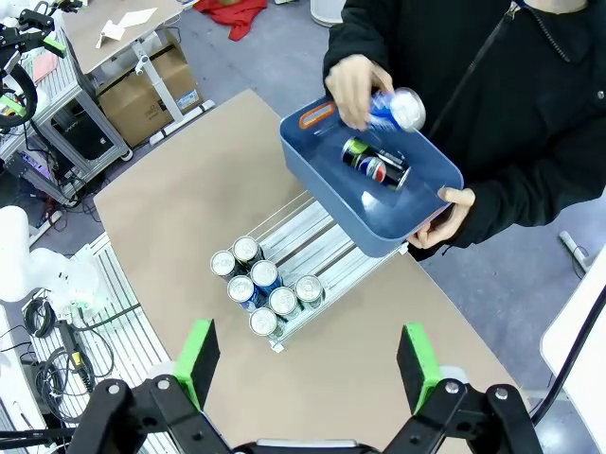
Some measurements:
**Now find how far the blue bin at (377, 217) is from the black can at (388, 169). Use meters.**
Approx. 0.086 m

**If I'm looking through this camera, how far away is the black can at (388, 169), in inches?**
Approx. 22.4 in

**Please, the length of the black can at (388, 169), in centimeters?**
Approx. 12.4 cm

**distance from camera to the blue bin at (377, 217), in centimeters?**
Approx. 59.0 cm

